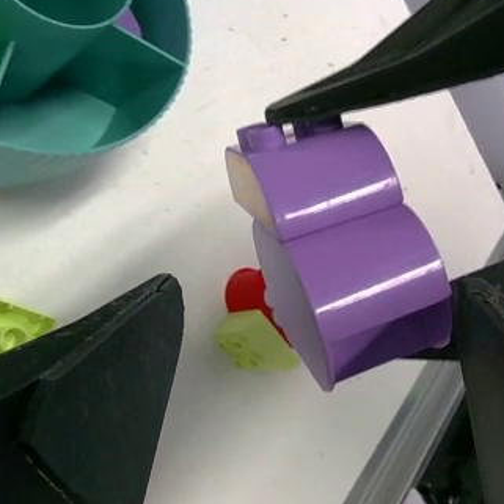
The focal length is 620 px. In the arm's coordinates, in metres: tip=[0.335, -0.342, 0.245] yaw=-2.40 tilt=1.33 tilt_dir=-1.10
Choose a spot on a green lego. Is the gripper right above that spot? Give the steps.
Green lego: pixel (3, 325)
Spot straight below the gripper: (317, 290)
Error right in the picture ≈ -0.001 m
Error up in the picture ≈ 0.016 m (measured parallel to the ground, though from here the point appears below the landing spot)
Picture right, in the arm's axes = (cos(yaw), sin(yaw)) = (cos(-2.40), sin(-2.40)) = (-0.737, -0.675)
Picture up, in the arm's axes = (-sin(yaw), cos(yaw)) = (0.675, -0.737)
Move = error right × picture right + error up × picture up = -0.001 × (-0.737, -0.675) + 0.016 × (0.675, -0.737) = (0.012, -0.011) m
New position = tip + move = (0.335, -0.342) + (0.012, -0.011) = (0.347, -0.353) m
Distance to move = √(0.012² + (-0.011)²) = 0.016 m
Lined up (within 0.02 m)? 0.016 < 0.02, so yes
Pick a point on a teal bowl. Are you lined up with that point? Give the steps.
Teal bowl: pixel (105, 93)
Spot straight below the gripper: (317, 290)
Error right in the picture ≈ 0.020 m (measured parallel to the ground, though from here the point appears left of the landing spot)
Error up in the picture ≈ 0.139 m
Picture right, in the arm's axes = (cos(yaw), sin(yaw)) = (cos(-2.40), sin(-2.40)) = (-0.737, -0.675)
Picture up, in the arm's axes = (-sin(yaw), cos(yaw)) = (0.675, -0.737)
Move = error right × picture right + error up × picture up = 0.020 × (-0.737, -0.675) + 0.139 × (0.675, -0.737) = (0.079, -0.116) m
New position = tip + move = (0.335, -0.342) + (0.079, -0.116) = (0.414, -0.458) m
Distance to move = √(0.079² + (-0.116)²) = 0.140 m
Lined up (within 0.02 m)? 0.140 ≥ 0.02, so no
